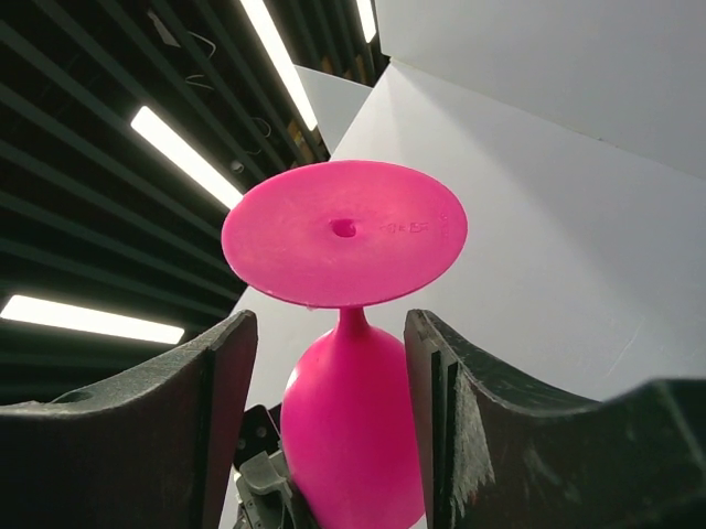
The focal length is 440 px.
<question>The spot at pixel (x=412, y=24) is how far from the spot at pixel (x=544, y=179), in meters? Digits only.</question>
<answer>0.370</answer>
<question>How far into the scene is the spot at pixel (x=412, y=24), counting from the camera, in meters? Digits only.</question>
<answer>0.788</answer>
<question>What's the z-distance of the spot at pixel (x=343, y=76) from the camera, in meters? Digits only.</question>
<answer>3.150</answer>
<question>What's the camera depth reading for the spot at pixel (x=192, y=400), in meters? Digits only.</question>
<answer>0.085</answer>
<question>Answer this for the image: the spot at pixel (x=18, y=235) closer to the camera than the spot at pixel (x=544, y=179)?</question>
<answer>Nope.</answer>
